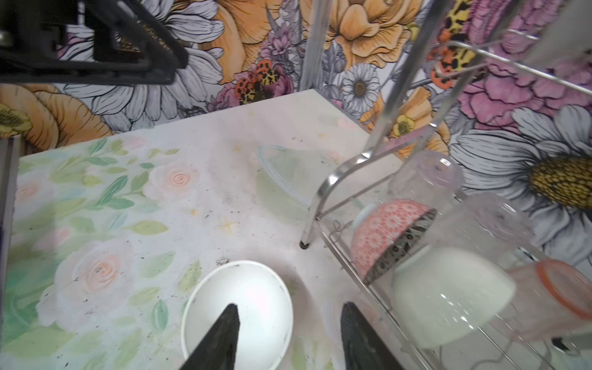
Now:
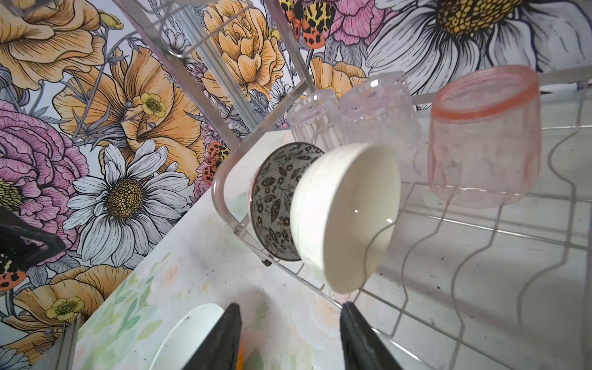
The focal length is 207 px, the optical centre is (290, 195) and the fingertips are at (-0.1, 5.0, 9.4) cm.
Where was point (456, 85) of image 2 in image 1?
[563, 266]
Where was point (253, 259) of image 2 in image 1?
[288, 231]
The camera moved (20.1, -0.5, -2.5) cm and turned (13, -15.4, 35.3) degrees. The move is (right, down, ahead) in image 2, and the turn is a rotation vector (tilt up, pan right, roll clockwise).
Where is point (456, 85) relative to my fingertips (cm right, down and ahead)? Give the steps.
Same point in image 1: (563, 266)
Lens distortion: small
With the camera's turn undone = (563, 266) rotated by (-13, 15.4, -35.3) degrees = (814, 64)
Disparity in x = 814 - 456 = 358 px
Pixels from centre = 814 - 290 = 524 px
Depth = (focal length * move right - pixels from centre * move ahead) / disparity = (207 * 20.1 - 524 * (-2.5)) / 358 = (4160.7 - (-1310)) / 358 = 5470.7 / 358 = 15.3 cm
Right of the camera ≈ 12.3 cm
Down from the camera ≈ -7.7 cm
From the fingertips = (right, down, depth) - fingertips = (12.3, -7.7, 15.3) - (-0.1, 5.0, 9.4) = (12.4, -12.7, 5.9) cm
Is that point where the fingertips would close? no
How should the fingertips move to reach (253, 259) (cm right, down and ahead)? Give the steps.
Same point in image 1: (288, 231)
Lens distortion: small
With the camera's turn undone = (288, 231) rotated by (-13, 15.4, -35.3) degrees = (383, 258)
Disparity in x = 383 - 253 = 130 px
Pixels from centre = 383 - 290 = 93 px
Depth = (focal length * move right - pixels from centre * move ahead) / disparity = (207 * 20.1 - 93 * (-2.5)) / 130 = (4160.7 - (-232.5)) / 130 = 4393.2 / 130 = 33.8 cm
Right of the camera ≈ -6.0 cm
Down from the camera ≈ 9.7 cm
From the fingertips = (right, down, depth) - fingertips = (-6.0, 9.7, 33.8) - (-0.1, 5.0, 9.4) = (-5.9, 4.7, 24.4) cm
Is that point where the fingertips would close? no
